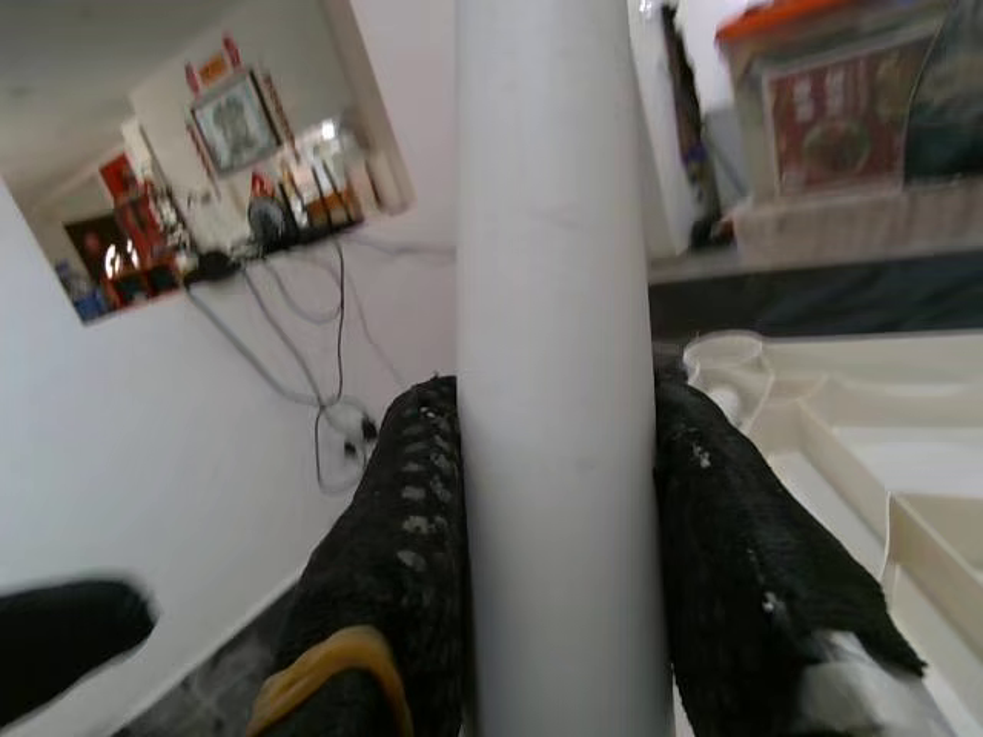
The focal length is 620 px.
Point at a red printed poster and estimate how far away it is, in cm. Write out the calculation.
Location: (837, 122)
Edge pixels: (846, 55), (861, 185)
Size in the image = sqrt((861 - 846)^2 + (185 - 55)^2) = 131 px
Actual size ≈ 17.0 cm
Depth = focal length * actual size / size in the image = 620 * 17.0 / 131 = 80.5 cm
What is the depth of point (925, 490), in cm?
26.2
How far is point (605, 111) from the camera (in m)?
0.08
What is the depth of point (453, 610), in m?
0.06
